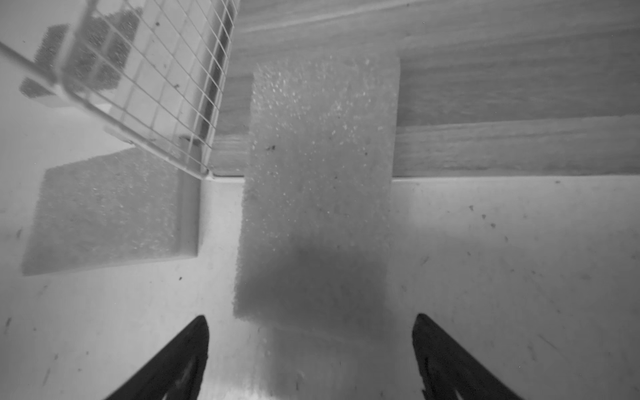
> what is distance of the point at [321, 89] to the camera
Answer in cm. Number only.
10.2
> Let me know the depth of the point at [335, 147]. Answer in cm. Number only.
9.9
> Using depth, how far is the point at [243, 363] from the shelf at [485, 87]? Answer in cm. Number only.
18.0
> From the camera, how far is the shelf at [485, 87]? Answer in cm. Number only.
11.0
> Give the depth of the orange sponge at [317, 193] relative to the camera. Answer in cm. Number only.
9.9
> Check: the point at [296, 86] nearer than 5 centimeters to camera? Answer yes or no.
No.
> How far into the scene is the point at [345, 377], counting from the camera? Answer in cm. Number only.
10.6
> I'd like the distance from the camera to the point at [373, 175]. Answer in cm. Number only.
9.4
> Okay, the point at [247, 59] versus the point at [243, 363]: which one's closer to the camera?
point at [243, 363]
